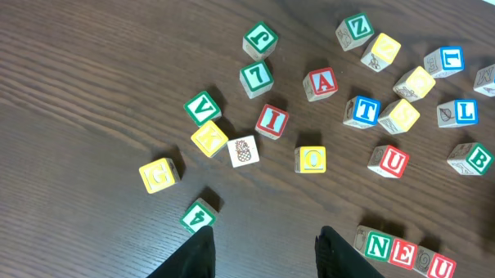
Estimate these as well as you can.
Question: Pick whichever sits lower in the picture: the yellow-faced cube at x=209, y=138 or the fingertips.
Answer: the fingertips

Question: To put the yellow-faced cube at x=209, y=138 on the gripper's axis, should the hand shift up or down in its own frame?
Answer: down

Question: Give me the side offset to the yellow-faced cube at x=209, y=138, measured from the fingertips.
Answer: left 5.8cm

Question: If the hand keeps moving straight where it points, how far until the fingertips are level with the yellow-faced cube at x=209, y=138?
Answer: 19.4cm

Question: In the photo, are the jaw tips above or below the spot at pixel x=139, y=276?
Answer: above

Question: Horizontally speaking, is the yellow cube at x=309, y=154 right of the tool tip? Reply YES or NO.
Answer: YES

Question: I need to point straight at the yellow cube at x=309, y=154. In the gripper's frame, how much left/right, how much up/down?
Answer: right 5.2cm, then down 6.8cm

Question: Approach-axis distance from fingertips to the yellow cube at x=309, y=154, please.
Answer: 19.6cm

